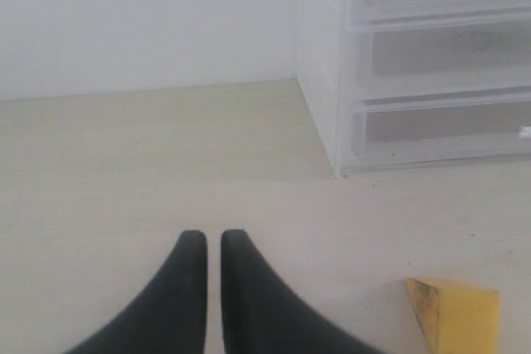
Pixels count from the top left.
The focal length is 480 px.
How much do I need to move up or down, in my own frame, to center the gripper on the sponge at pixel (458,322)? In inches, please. 4.7 down
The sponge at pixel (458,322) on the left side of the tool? No
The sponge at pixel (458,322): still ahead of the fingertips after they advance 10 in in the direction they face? No
